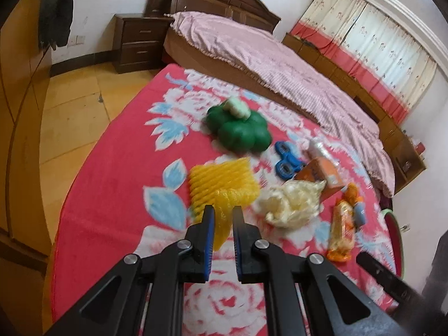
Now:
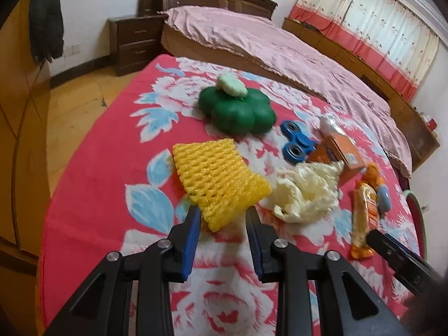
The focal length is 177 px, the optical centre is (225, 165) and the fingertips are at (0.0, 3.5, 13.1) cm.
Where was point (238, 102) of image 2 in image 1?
[242, 124]
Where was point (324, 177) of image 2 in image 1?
[307, 193]
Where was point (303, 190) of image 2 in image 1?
[290, 202]
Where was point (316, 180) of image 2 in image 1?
[301, 195]
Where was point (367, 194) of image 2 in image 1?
[345, 210]
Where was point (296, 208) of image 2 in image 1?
[284, 216]
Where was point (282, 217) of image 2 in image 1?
[271, 222]
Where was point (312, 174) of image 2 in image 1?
[298, 190]
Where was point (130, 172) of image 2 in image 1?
[147, 176]
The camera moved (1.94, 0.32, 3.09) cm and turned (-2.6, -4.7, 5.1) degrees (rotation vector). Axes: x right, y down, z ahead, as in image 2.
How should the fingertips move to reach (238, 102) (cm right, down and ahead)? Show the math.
Same point in image 1: (242, 124)
Lens distortion: small
With the camera's turn undone = (242, 124) rotated by (2.6, 4.7, -5.1) degrees = (253, 113)
Shift in x = 253 - 238 = 15 px
Pixels from centre = 253 - 225 = 28 px
Depth = (focal length * move right - pixels from centre * move ahead) / shift = (177 * 1.94 - 28 * 3.09) / 15 = (343.38 - 86.52) / 15 = 256.86 / 15 = 17.1 cm
Right of the camera: about 1.3 cm
Down from the camera: about -6.4 cm
From the fingertips = (right, down, depth) - fingertips = (1.3, -6.4, 17.1) - (0.0, 3.5, 13.1) = (1.3, -9.9, 4.0) cm
Between the fingers? no
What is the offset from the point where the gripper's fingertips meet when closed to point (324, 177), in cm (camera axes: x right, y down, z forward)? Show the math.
Same point in image 1: (307, 193)
Lens distortion: too large to triangulate
Depth by eye: about 13.3 cm
Right of the camera: about 8.4 cm
Down from the camera: about 1.0 cm
From the fingertips = (right, down, depth) - fingertips = (8.4, 1.0, 13.3) - (0.0, 3.5, 13.1) = (8.4, -2.5, 0.2) cm
Between the fingers? no
